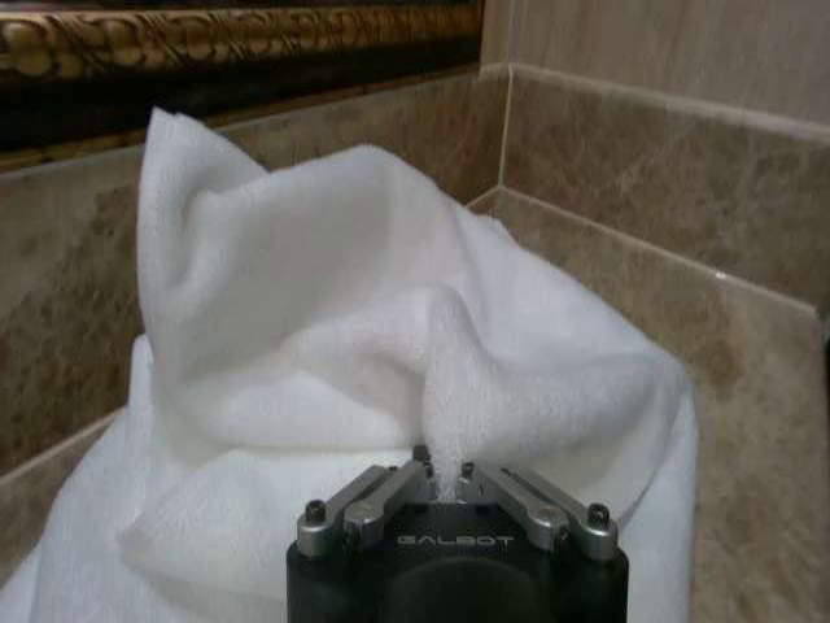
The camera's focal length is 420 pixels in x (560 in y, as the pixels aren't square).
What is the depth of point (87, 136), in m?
0.21
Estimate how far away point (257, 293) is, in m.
0.20
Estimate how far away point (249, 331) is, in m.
0.20
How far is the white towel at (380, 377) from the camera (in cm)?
20.7
